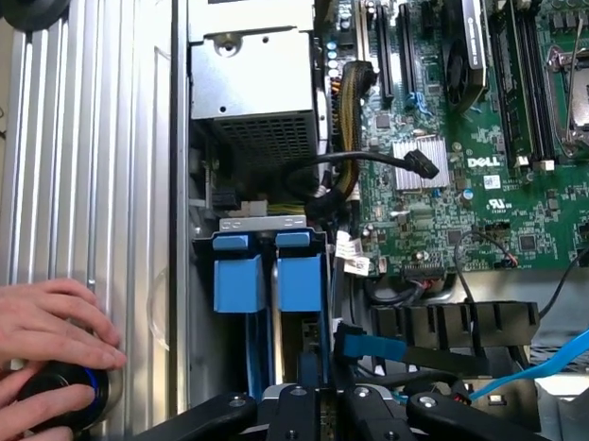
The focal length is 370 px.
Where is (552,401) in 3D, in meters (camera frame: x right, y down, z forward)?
(0.153, 0.108, 0.218)

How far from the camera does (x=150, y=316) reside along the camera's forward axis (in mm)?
355

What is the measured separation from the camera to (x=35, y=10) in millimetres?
406

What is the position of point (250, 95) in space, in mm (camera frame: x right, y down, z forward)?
(-23, -65, 193)

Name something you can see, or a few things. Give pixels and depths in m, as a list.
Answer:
- black knob [55,381]: 0.299 m
- disk [299,275]: 0.186 m
- grey power-supply box [257,76]: 0.194 m

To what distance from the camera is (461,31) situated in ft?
0.905

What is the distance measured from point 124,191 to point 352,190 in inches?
9.60

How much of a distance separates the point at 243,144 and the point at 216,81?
4.4cm

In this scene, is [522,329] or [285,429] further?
[522,329]

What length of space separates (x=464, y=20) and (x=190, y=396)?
30.3cm

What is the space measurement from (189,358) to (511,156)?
301 millimetres

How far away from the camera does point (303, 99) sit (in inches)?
7.47

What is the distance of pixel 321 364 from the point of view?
182 millimetres

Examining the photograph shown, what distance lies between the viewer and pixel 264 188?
32.1 cm

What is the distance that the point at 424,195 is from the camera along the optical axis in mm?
324

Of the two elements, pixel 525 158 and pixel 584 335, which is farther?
pixel 525 158

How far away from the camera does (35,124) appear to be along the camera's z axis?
397 millimetres

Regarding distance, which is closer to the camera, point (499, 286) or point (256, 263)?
point (256, 263)
